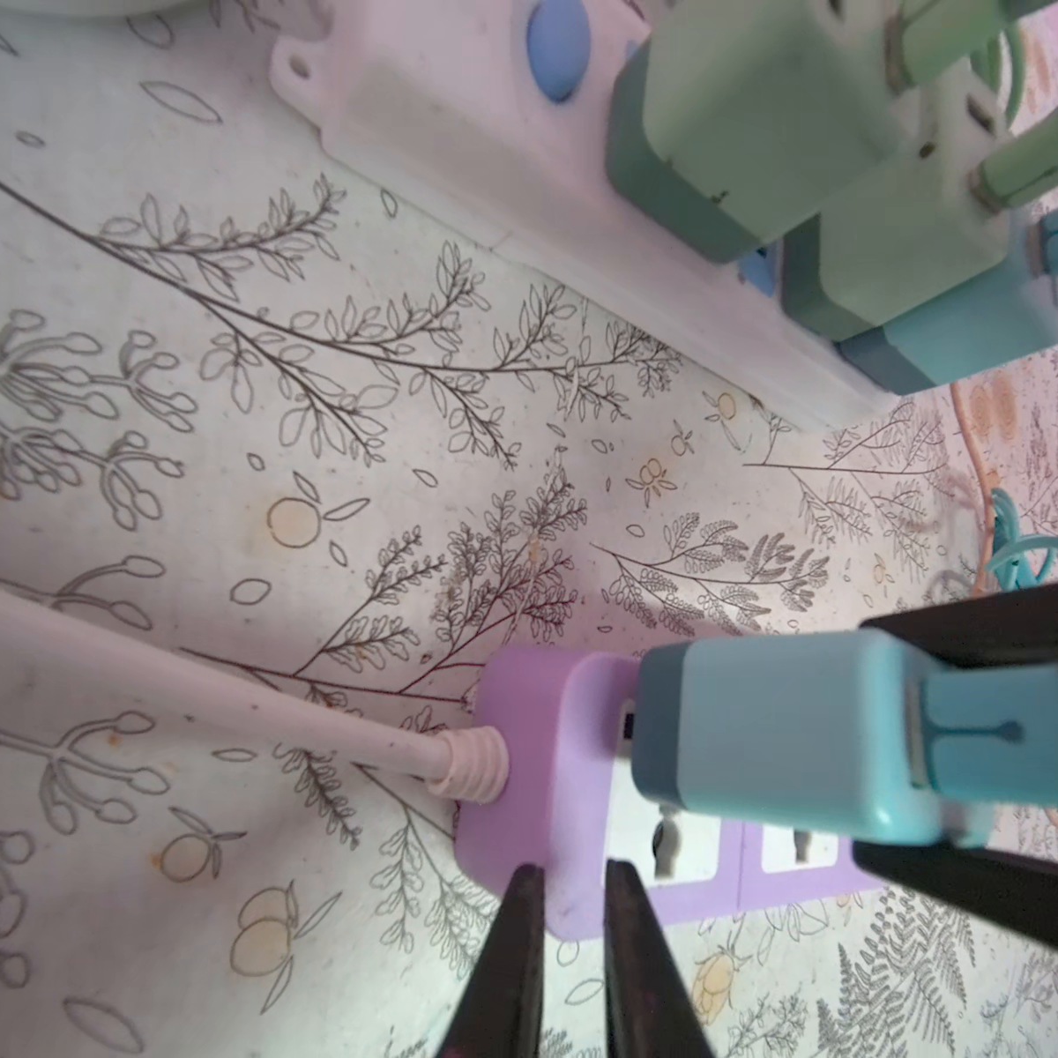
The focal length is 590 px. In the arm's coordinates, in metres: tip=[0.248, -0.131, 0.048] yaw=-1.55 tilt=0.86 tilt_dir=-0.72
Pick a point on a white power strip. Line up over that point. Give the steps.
White power strip: at (470, 182)
Spot straight below the gripper: (583, 883)
Error right in the image: about -0.015 m
Error up in the image: about 0.118 m
Image right, in the arm's axes = (cos(yaw), sin(yaw)) = (cos(-1.55), sin(-1.55)) = (0.021, -1.000)
Image up, in the arm's axes = (-sin(yaw), cos(yaw)) = (1.000, 0.021)
Move = error right * image right + error up * image up = -0.015 * (0.021, -1.000) + 0.118 * (1.000, 0.021) = (0.118, 0.017) m
Target = tip + move = (0.248, -0.131) + (0.118, 0.017) = (0.366, -0.114) m
Distance to move = sqrt(0.118^2 + 0.017^2) = 0.119 m
Lined up before the move (within 0.02 m)? 0.119 >= 0.02, so no
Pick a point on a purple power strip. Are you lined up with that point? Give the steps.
Purple power strip: at (546, 733)
Spot straight below the gripper: (583, 883)
Error right in the image: about -0.004 m
Error up in the image: about 0.021 m
Image right, in the arm's axes = (cos(yaw), sin(yaw)) = (cos(-1.55), sin(-1.55)) = (0.021, -1.000)
Image up, in the arm's axes = (-sin(yaw), cos(yaw)) = (1.000, 0.021)
Move = error right * image right + error up * image up = -0.004 * (0.021, -1.000) + 0.021 * (1.000, 0.021) = (0.021, 0.004) m
Target = tip + move = (0.248, -0.131) + (0.021, 0.004) = (0.269, -0.127) m
Distance to move = sqrt(0.021^2 + 0.004^2) = 0.021 m
Lined up (within 0.02 m)? 0.021 >= 0.02, so no
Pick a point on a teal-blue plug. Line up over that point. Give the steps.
Teal-blue plug: at (782, 733)
Spot straight below the gripper: (583, 883)
Error right in the image: about 0.010 m
Error up in the image: about 0.025 m
Image right, in the arm's axes = (cos(yaw), sin(yaw)) = (cos(-1.55), sin(-1.55)) = (0.021, -1.000)
Image up, in the arm's axes = (-sin(yaw), cos(yaw)) = (1.000, 0.021)
Move = error right * image right + error up * image up = 0.010 * (0.021, -1.000) + 0.025 * (1.000, 0.021) = (0.025, -0.009) m
Target = tip + move = (0.248, -0.131) + (0.025, -0.009) = (0.273, -0.140) m
Distance to move = sqrt(0.025^2 + (-0.009)^2) = 0.027 m
Lined up before the move (within 0.02 m)? 0.027 >= 0.02, so no
